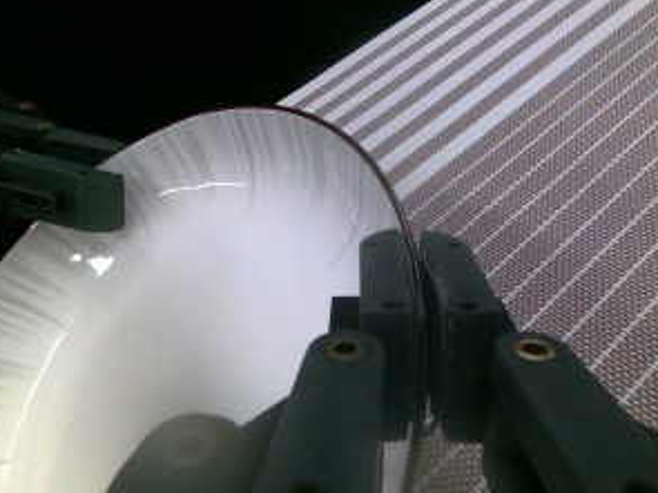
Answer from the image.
From where the picture was taken, pixel (x=228, y=288) is about 180 mm away.
In camera coordinates, pixel (x=447, y=157) has a depth of 244 mm.
Pixel (x=407, y=59) appears at a camera distance of 322 mm.
In terms of distance to the camera, between pixel (x=518, y=45) and pixel (x=34, y=186) the larger belongs to pixel (x=518, y=45).
